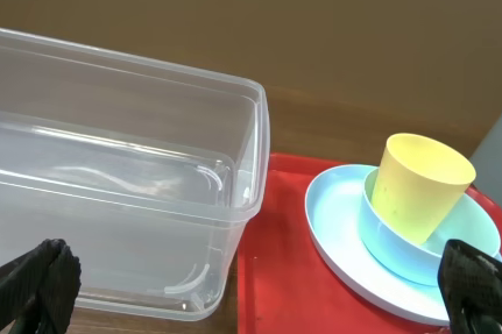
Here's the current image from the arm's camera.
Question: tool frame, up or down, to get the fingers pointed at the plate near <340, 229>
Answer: down

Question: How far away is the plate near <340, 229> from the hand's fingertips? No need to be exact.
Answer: approx. 277 millimetres

